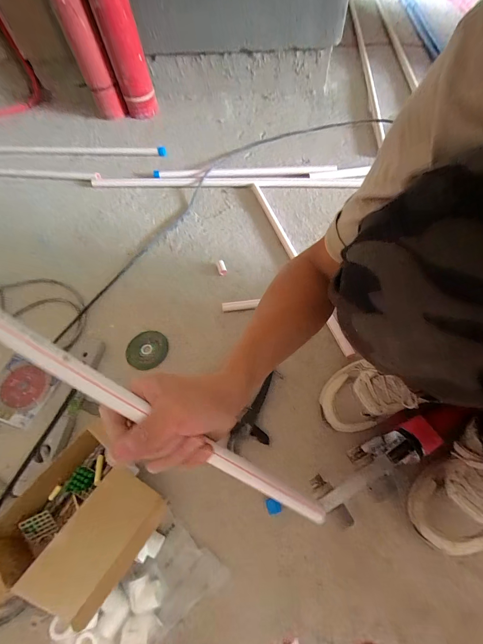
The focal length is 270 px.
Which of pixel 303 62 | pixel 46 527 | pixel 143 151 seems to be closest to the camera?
pixel 46 527

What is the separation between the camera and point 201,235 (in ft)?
2.594

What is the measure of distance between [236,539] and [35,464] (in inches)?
14.72

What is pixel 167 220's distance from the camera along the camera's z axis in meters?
0.835

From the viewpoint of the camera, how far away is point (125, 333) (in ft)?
2.071

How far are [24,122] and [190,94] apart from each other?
669 mm

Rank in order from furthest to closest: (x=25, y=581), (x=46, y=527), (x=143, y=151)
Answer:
(x=143, y=151) > (x=46, y=527) > (x=25, y=581)

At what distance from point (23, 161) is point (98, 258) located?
62.7 cm

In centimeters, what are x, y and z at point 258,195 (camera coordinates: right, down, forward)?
(5.4, -40.3, 86.6)

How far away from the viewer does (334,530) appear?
1.440ft

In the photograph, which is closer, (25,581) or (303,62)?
(25,581)

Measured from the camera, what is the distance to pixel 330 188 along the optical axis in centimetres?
86.4

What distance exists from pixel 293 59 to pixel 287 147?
17.56 inches

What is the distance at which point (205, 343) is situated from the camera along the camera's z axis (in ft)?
2.030

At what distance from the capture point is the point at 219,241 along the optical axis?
0.775 meters

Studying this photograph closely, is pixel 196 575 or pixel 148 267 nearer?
pixel 196 575

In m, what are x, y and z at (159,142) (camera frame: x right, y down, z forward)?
(-0.327, -0.717, 1.088)

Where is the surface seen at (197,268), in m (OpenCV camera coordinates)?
(-0.117, -0.144, 0.730)

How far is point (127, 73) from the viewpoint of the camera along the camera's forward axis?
0.994 metres

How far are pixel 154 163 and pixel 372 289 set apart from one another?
111.7cm

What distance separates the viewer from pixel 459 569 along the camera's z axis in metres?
0.408

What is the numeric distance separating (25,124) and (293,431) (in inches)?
59.04
